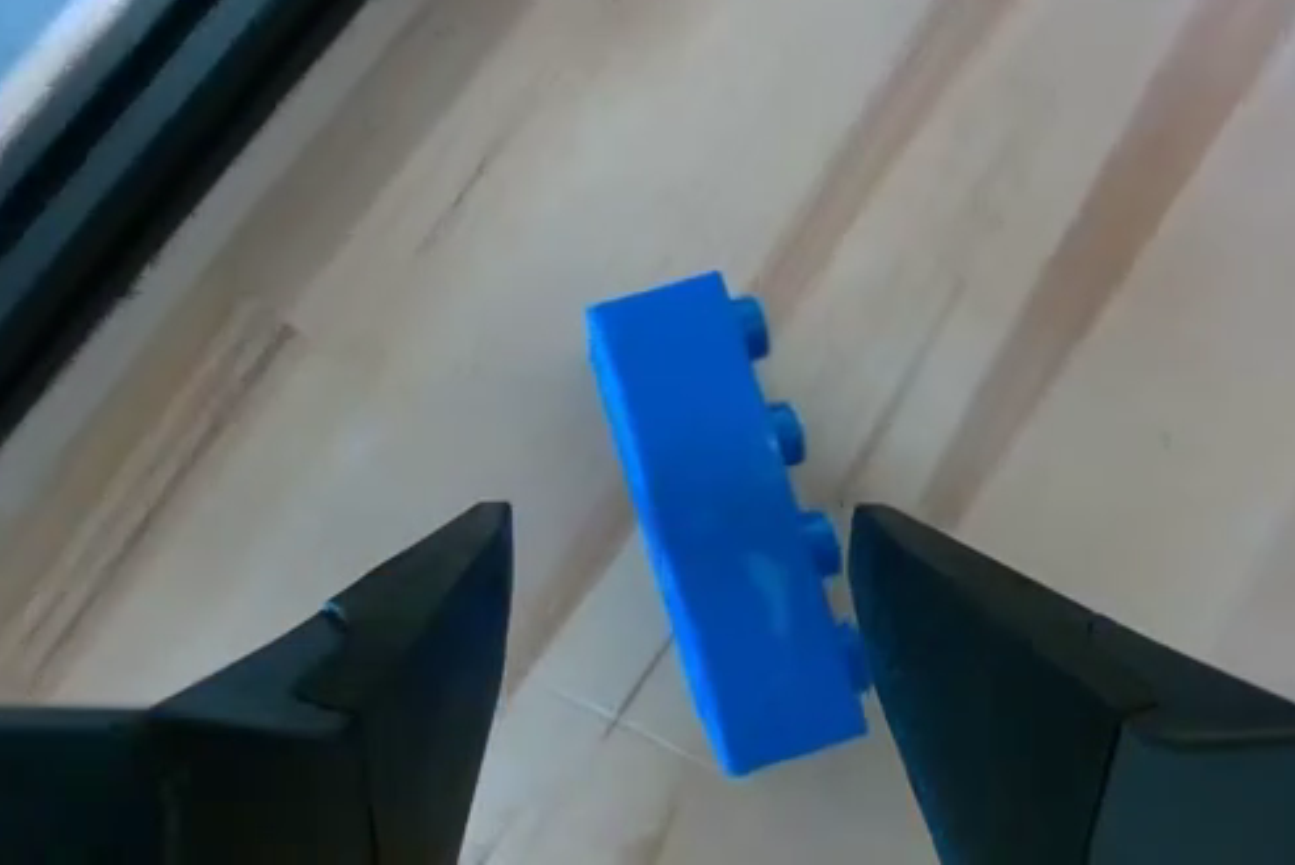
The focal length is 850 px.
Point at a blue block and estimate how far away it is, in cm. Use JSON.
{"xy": [723, 529], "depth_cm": 11.2}
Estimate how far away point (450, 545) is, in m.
0.091
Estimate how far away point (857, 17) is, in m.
0.155
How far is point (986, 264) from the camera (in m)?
0.148
